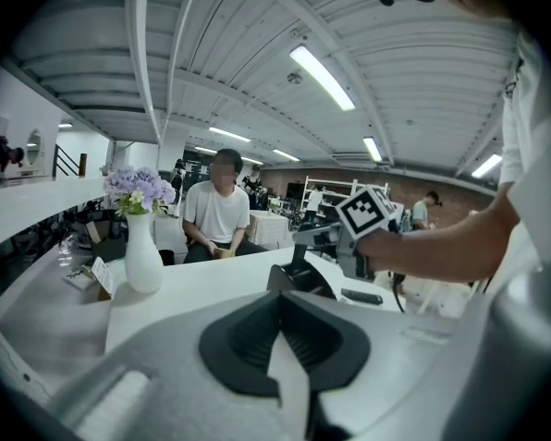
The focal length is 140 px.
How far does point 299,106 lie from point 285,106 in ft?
0.941

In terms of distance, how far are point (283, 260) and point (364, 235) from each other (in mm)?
458

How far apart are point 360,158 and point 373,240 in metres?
4.869

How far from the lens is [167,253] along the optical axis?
1.340 meters

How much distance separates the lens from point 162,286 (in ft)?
0.965

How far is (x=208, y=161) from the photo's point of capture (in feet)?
17.561

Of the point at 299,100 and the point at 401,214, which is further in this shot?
the point at 401,214

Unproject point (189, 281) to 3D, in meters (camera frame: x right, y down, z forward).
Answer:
(-0.249, 0.178, 0.350)

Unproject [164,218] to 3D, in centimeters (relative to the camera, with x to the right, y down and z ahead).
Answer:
(-300.8, -5.9, 319.1)

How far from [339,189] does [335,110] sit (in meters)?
2.846

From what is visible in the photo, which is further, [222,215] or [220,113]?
[220,113]

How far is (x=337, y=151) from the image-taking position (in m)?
4.188

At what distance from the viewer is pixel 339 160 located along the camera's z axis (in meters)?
4.263

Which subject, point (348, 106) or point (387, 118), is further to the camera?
point (387, 118)

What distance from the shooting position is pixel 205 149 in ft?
16.330

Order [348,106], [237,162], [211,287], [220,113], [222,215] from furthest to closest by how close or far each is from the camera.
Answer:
1. [220,113]
2. [348,106]
3. [222,215]
4. [237,162]
5. [211,287]

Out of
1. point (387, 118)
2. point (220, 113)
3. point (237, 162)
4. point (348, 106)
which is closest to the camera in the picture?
point (237, 162)

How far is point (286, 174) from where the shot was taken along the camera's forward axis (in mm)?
5770

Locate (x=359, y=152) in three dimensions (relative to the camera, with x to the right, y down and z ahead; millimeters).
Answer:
(2599, -2139, 3738)

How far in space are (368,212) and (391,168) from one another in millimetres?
4864

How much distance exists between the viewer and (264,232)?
7.053 feet

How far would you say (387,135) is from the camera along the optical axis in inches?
88.94

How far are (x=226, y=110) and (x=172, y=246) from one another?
323.4cm
